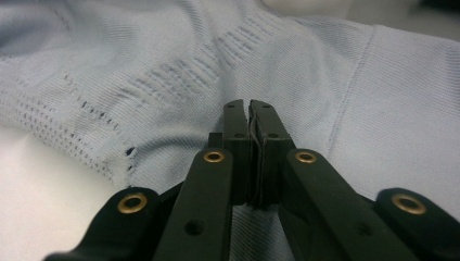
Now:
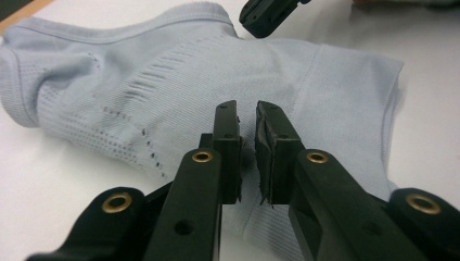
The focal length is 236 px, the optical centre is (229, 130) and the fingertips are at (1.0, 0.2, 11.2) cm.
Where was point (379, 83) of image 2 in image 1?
[455, 81]
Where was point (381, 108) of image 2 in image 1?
[456, 113]
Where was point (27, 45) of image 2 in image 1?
out of view
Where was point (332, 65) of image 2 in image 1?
[391, 60]
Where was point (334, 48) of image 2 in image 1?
[394, 32]
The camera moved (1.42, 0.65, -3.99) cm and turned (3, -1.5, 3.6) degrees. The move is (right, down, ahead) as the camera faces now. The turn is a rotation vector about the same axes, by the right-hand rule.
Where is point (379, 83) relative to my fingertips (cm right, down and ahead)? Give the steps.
In image 1: (455, 81)
Lens distortion: small
Without the rotation = (455, 81) rotated by (-3, 1.5, -3.6) degrees = (461, 78)
Shift in x = 461 − 379 = 82 px
Pixels from centre = 461 − 229 = 232 px
Depth = (focal length × move right − pixels from centre × move ahead) ÷ shift = (236 × 1.42 − 232 × (-3.99)) ÷ 82 = (335.12 − (-925.68)) ÷ 82 = 1260.8 ÷ 82 = 15.4 cm
Right of the camera = (x − centre x) × depth ÷ focal length = (379 − 229) × 15.4 ÷ 236 = 9.8 cm
Down from the camera = (y − centre y) × depth ÷ focal length = (83 − 130) × 15.4 ÷ 236 = -3.1 cm
From the fingertips = (right, down, depth) − fingertips = (9.8, -3.1, 15.4) − (1.0, 0.2, 11.2) = (8.8, -3.3, 4.2) cm
Between the fingers? no
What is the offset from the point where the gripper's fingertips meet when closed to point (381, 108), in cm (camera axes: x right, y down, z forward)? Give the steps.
In image 1: (456, 113)
Lens distortion: small
Without the rotation = (456, 113) rotated by (-3, 1.5, -3.6) degrees = (466, 110)
Shift in x = 466 − 381 = 85 px
Pixels from centre = 466 − 229 = 237 px
Depth = (focal length × move right − pixels from centre × move ahead) ÷ shift = (236 × 1.42 − 237 × (-3.99)) ÷ 85 = (335.12 − (-945.63)) ÷ 85 = 1280.75 ÷ 85 = 15.1 cm
Right of the camera = (x − centre x) × depth ÷ focal length = (381 − 229) × 15.1 ÷ 236 = 9.7 cm
Down from the camera = (y − centre y) × depth ÷ focal length = (108 − 130) × 15.1 ÷ 236 = -1.4 cm
From the fingertips = (right, down, depth) − fingertips = (9.7, -1.4, 15.1) − (1.0, 0.2, 11.2) = (8.7, -1.6, 3.9) cm
Between the fingers? no
